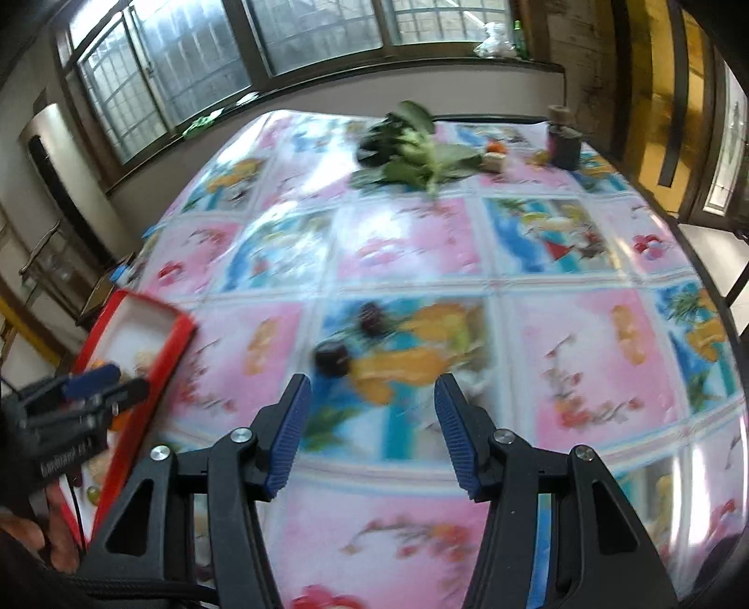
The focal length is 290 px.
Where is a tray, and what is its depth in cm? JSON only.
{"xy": [141, 328], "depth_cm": 27.7}
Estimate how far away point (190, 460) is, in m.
0.065
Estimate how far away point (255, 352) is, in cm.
22.5
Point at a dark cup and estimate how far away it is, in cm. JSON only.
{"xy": [567, 145], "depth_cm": 28.3}
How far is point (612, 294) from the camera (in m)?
0.181
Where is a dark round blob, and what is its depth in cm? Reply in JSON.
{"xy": [333, 359], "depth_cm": 18.4}
